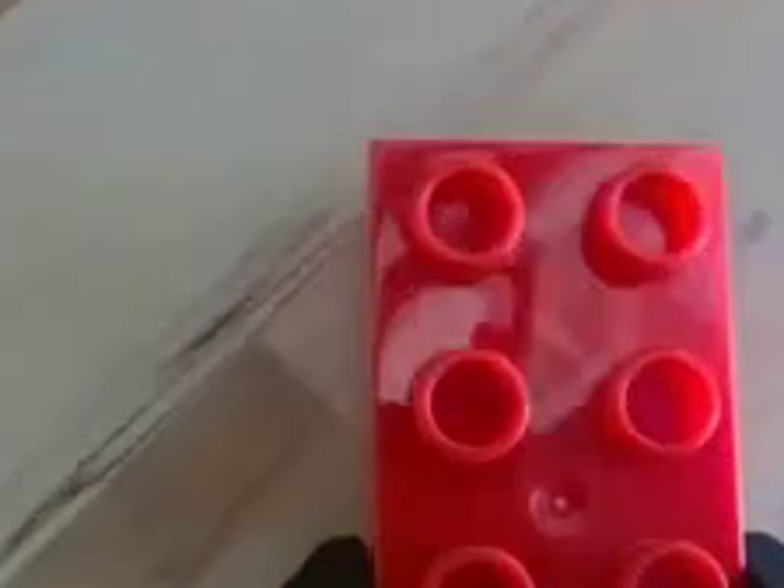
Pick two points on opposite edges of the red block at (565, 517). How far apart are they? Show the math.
True size ≈ 2.9 cm
Edges: (374, 520), (738, 515)
Size in pixels = √((738 - 374)² + (520 - 515)²) = 364 px
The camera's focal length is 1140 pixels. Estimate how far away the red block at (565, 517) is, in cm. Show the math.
Distance from the camera = focal length × true size / size in pixels = 1140 × 2.9 / 364 = 9.1 cm
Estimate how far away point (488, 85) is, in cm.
11.8
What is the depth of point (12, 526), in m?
0.111
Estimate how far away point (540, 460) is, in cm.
9.1
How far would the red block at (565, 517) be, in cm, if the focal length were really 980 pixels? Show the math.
Distance from the camera = focal length × true size / size in pixels = 980 × 2.9 / 364 = 7.8 cm
